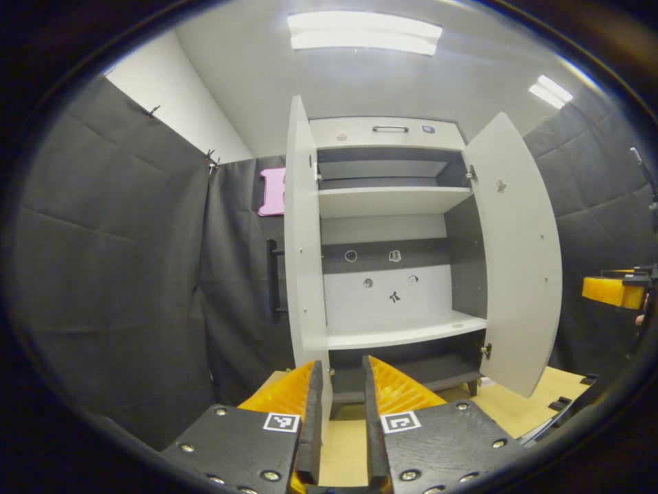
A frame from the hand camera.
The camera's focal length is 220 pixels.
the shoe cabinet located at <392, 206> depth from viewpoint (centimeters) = 68
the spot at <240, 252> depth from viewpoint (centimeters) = 105
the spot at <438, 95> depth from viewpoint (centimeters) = 147
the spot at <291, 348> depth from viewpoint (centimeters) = 100
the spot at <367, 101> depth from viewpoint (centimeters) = 172
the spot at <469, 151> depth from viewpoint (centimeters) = 54
